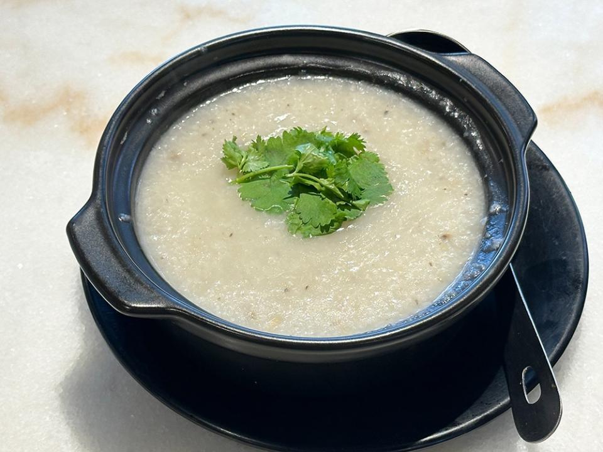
Tell me if the cilantro garnish at (308, 177) is beyond 880 millimetres from the camera.
No.
Can you tell how far the congee at (299, 264) is from the camera? Use mm. Number only.
442
How far back from the lens is the spoon handle at (522, 371)? Use mm. Number only.
422
Taking the surface at (205, 256) as the closer one, how much farther is the surface at (24, 134)? Use mm. Number only.
123
How far back from the lens is the surface at (472, 370)? Use mm. Number only.
438
